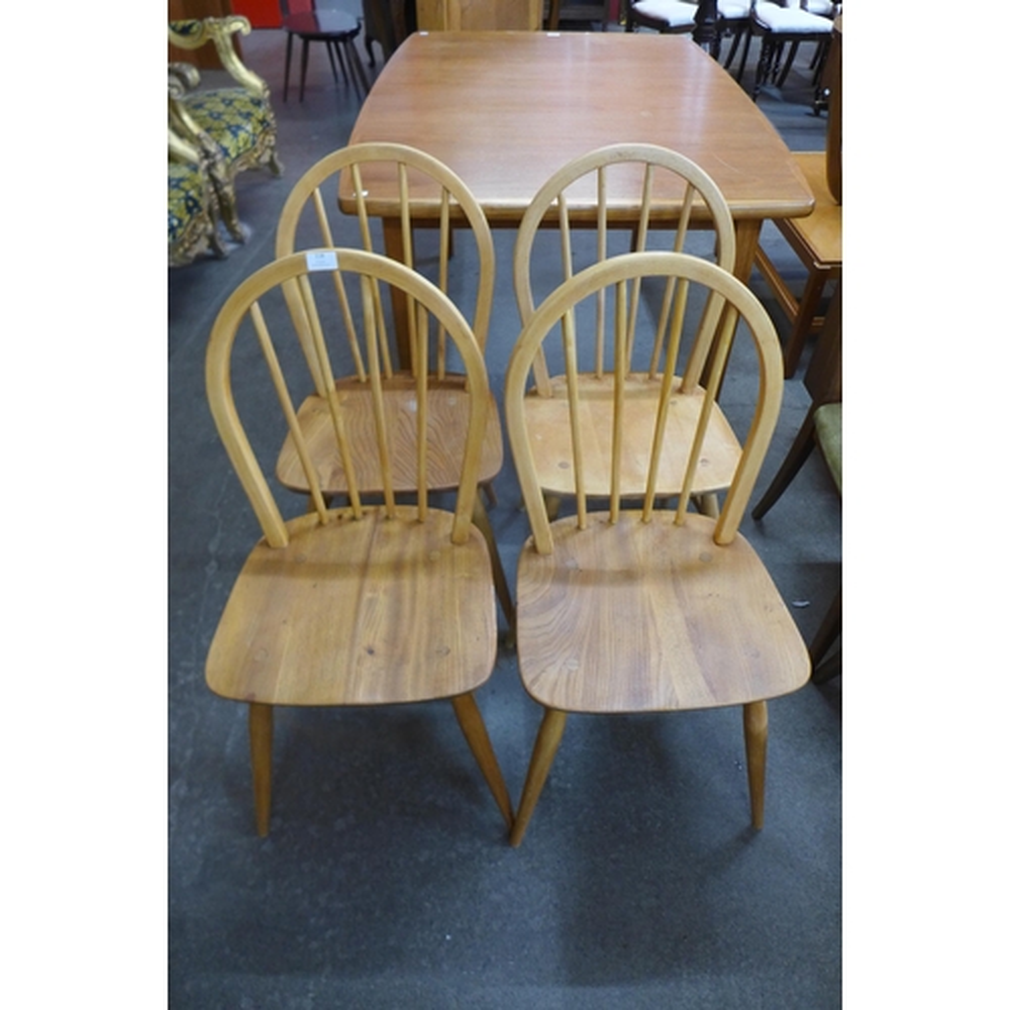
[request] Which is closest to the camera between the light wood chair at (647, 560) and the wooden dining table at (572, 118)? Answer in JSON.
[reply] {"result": "light wood chair"}
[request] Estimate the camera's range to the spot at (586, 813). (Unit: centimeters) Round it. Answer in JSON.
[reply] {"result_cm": 148}
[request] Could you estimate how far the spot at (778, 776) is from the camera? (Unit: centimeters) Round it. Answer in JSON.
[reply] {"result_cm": 153}
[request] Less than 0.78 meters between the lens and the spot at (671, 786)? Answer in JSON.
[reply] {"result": false}
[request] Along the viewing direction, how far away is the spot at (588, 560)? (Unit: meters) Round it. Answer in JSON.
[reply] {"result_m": 1.34}
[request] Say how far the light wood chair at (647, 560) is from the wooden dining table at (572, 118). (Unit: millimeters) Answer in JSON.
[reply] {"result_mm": 1062}
